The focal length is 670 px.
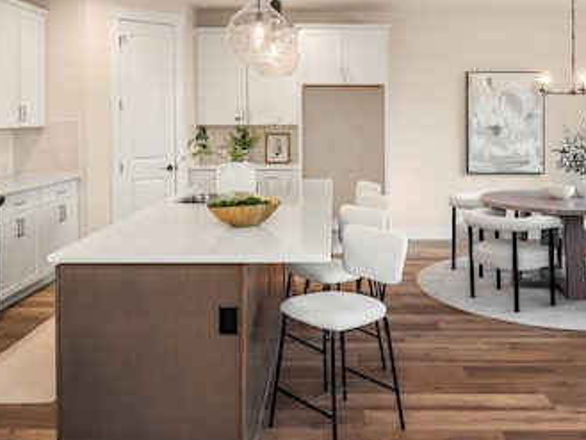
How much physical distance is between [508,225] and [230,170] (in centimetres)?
222

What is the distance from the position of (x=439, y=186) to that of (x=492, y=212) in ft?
7.31

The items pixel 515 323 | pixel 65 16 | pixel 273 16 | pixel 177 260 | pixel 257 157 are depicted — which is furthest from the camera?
pixel 257 157

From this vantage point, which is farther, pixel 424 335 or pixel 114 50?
pixel 114 50

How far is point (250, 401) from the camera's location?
281 cm

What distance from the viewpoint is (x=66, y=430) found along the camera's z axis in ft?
8.98

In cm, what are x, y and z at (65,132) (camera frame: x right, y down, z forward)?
(-211, -82, 645)

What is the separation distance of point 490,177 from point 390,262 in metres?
5.15

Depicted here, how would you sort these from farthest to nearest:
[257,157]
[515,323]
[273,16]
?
[257,157] > [515,323] > [273,16]

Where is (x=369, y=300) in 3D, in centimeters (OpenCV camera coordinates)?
(35, 36, 306)

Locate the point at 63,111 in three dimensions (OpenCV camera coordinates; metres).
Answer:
(-2.13, -1.02, 6.45)

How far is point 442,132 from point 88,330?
5.74 metres

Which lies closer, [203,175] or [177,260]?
[177,260]

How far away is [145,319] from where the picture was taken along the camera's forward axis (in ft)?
8.70

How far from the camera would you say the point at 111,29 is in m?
6.48

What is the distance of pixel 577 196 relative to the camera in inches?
216

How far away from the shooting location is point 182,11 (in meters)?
6.99

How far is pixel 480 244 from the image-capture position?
5.30 m

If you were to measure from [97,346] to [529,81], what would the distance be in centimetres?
623

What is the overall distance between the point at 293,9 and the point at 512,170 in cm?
310

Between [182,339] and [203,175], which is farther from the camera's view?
[203,175]

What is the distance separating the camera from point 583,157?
523 centimetres

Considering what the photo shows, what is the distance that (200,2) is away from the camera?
705cm
